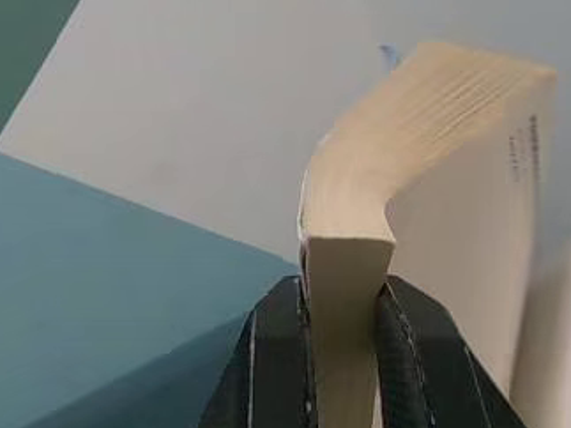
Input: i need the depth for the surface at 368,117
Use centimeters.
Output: around 13.3 centimeters
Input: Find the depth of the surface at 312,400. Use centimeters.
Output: around 7.7 centimeters
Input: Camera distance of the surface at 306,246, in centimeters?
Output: around 9.9 centimeters
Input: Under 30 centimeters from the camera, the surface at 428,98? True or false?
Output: true
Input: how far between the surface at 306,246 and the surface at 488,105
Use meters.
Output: around 0.071 meters
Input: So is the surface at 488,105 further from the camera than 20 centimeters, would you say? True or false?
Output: false
